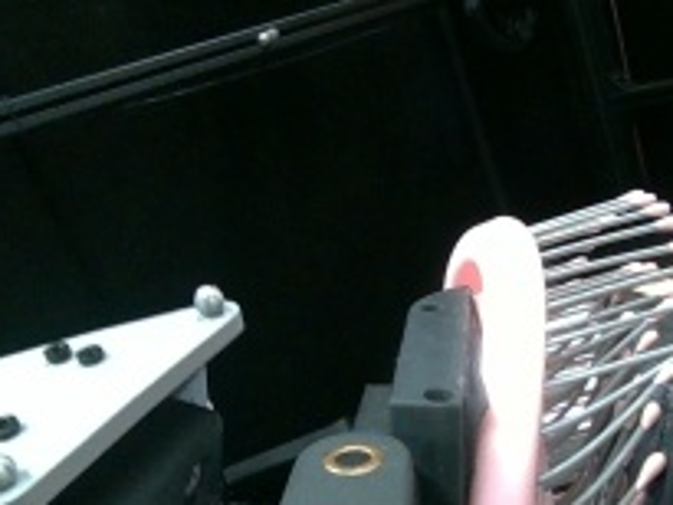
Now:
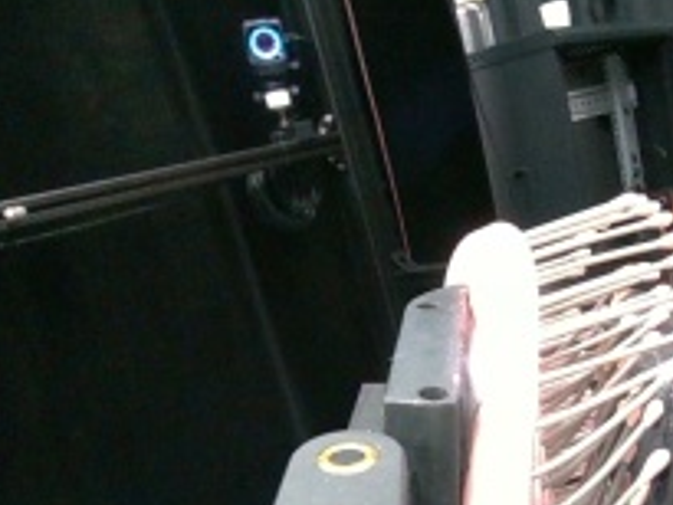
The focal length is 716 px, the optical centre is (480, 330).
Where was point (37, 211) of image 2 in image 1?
[288, 34]
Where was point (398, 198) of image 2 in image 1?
[617, 11]
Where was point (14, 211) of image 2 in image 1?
[268, 34]
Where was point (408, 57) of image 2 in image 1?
out of view
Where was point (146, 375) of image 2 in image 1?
[381, 199]
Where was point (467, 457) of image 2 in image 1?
moved
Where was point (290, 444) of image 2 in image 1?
hidden
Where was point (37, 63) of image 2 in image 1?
out of view
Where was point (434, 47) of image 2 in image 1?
out of view
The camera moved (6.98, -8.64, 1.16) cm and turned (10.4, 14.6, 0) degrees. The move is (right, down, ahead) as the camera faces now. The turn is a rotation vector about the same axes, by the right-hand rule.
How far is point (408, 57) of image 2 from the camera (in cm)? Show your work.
Match in image 1: out of view, so can't triangulate
Depth ~ 142.2 cm
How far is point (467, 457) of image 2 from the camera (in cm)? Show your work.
Match in image 1: it moved, so can't triangulate
Depth ~ 8.2 cm
